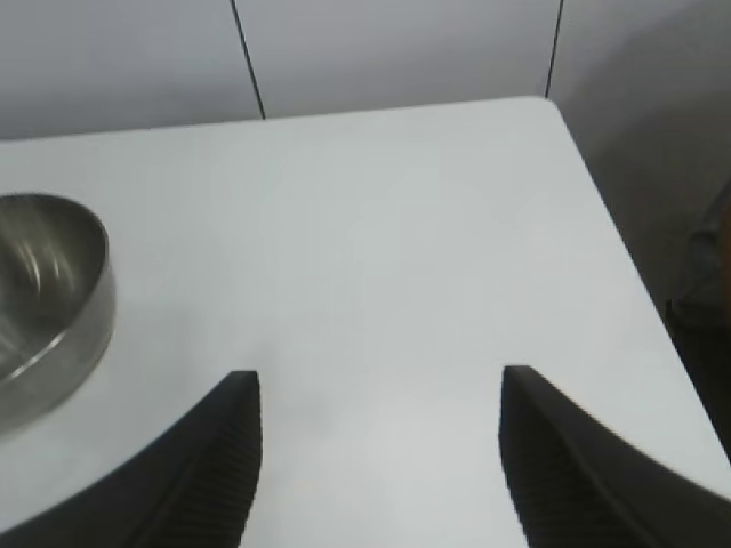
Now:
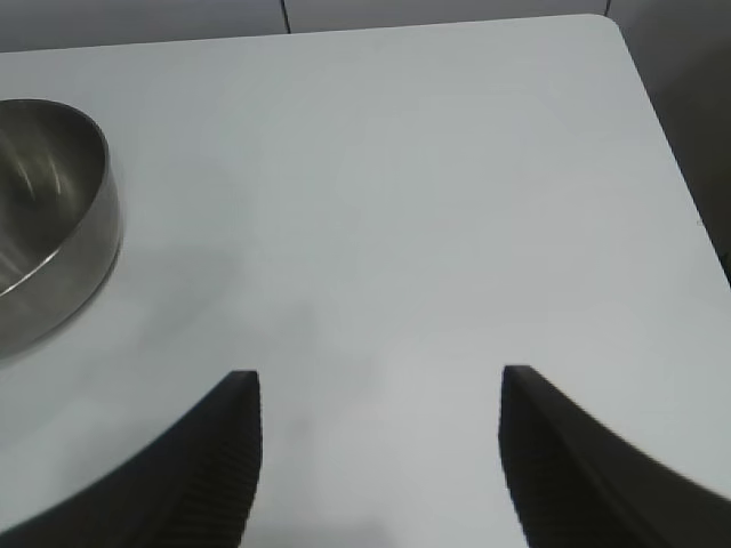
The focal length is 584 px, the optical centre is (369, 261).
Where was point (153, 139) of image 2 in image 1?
[142, 221]
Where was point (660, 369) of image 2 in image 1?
[605, 416]
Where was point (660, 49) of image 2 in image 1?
[596, 124]
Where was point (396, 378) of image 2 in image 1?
[375, 435]
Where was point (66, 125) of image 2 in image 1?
[66, 215]
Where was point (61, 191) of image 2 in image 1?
[59, 275]
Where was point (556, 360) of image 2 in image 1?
hidden
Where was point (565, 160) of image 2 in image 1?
[516, 230]
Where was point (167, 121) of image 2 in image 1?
[154, 204]
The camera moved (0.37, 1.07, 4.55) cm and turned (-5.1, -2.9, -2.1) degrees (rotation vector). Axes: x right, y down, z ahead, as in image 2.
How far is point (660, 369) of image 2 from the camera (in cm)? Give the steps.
Same point in image 1: (605, 416)
Lens distortion: small
Without the rotation = (605, 416) rotated by (5.1, 2.9, 2.1) degrees = (630, 373)
Parallax in x = 630 - 660 = -30 px
Pixels from centre = 630 - 369 = 261 px
Depth = (focal length × move right - pixels from centre × move ahead) / parallax = (584 × 0.37 - 261 × 4.55) / (-30) = (216.08 - 1187.55) / (-30) = -971.47 / (-30) = 32.4 cm
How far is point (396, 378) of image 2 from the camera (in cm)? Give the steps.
Same point in image 1: (375, 435)
Lens distortion: small
Without the rotation = (375, 435) rotated by (5.1, 2.9, 2.1) degrees = (399, 381)
Parallax in x = 399 - 396 = 3 px, too small to triangulate
Estimated depth ≈ 33.5 cm
